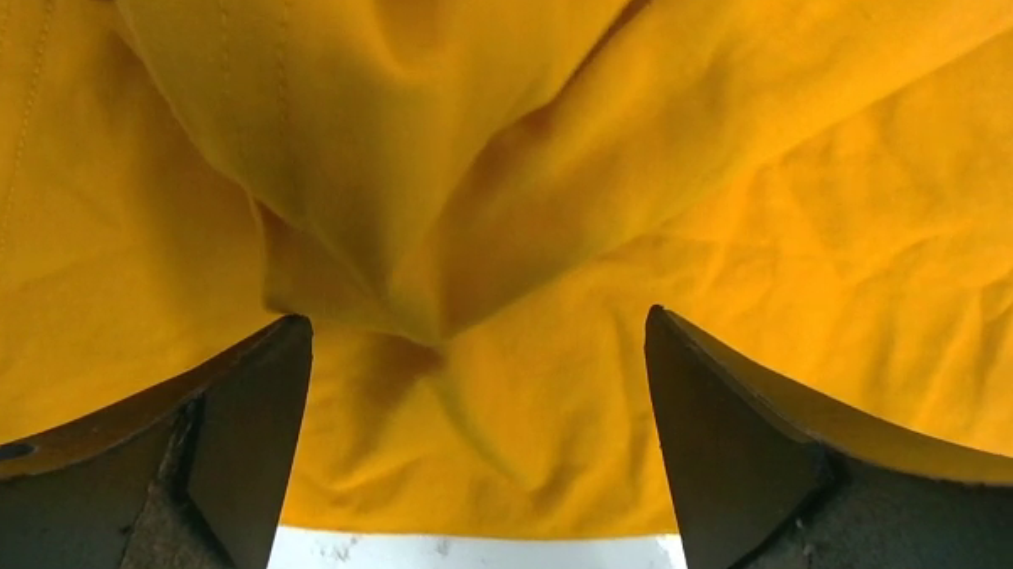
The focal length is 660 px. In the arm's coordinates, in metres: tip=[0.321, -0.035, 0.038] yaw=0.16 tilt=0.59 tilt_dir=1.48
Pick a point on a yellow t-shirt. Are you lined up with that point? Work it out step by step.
Yellow t-shirt: at (464, 105)
Where the gripper would land: (475, 329)
Error right in the picture ≈ -0.008 m
Error up in the picture ≈ 0.054 m
Picture right, in the arm's axes = (cos(yaw), sin(yaw)) = (cos(0.16), sin(0.16)) = (0.987, 0.159)
Picture up, in the arm's axes = (-sin(yaw), cos(yaw)) = (-0.159, 0.987)
Move = error right × picture right + error up × picture up = -0.008 × (0.987, 0.159) + 0.054 × (-0.159, 0.987) = (-0.016, 0.052) m
New position = tip + move = (0.321, -0.035) + (-0.016, 0.052) = (0.305, 0.017) m
Length of the move = √((-0.016)² + 0.052²) = 0.054 m
Lined up (within 0.02 m)? 0.054 ≥ 0.02, so no
